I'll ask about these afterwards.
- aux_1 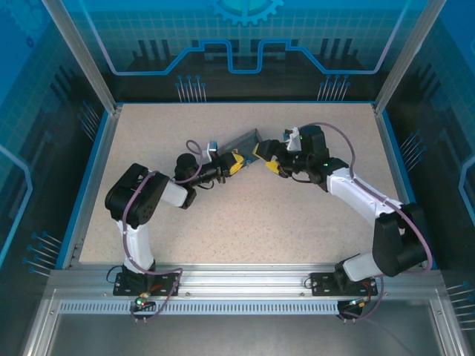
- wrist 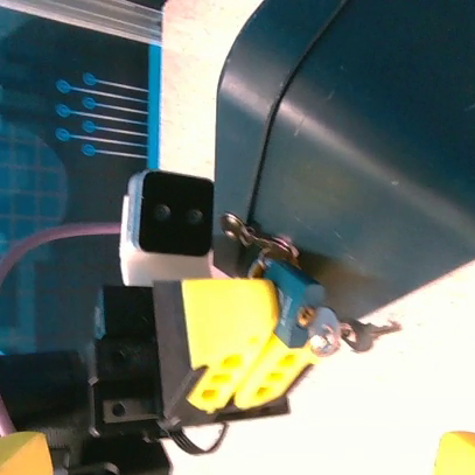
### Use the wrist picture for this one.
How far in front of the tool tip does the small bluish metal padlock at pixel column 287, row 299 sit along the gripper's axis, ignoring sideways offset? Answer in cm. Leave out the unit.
7

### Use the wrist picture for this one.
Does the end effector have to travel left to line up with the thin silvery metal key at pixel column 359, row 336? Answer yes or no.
No.

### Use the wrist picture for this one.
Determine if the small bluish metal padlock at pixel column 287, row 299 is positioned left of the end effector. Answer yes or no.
No.

